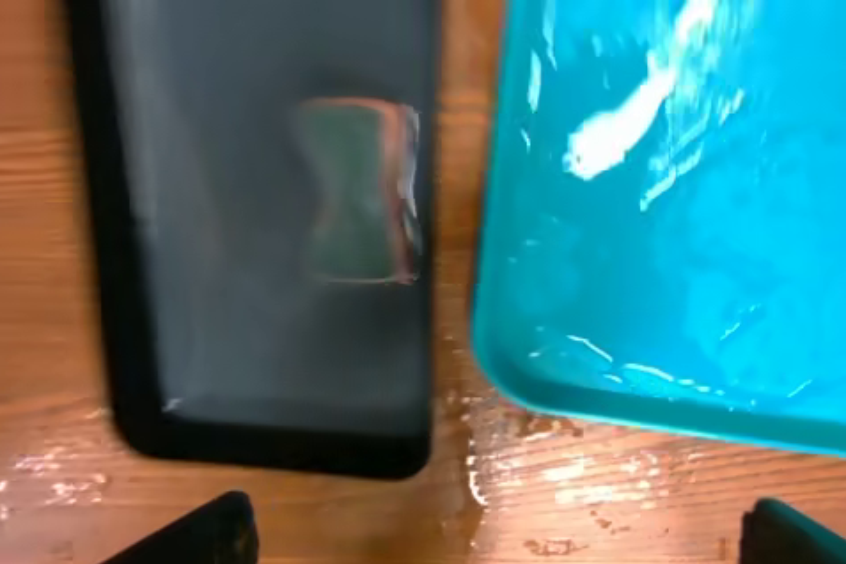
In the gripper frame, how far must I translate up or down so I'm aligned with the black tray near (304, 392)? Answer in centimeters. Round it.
down: 12

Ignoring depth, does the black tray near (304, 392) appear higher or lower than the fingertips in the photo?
higher

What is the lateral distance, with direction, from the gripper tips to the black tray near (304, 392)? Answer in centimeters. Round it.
left: 12

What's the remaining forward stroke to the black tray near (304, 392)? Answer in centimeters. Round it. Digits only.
22

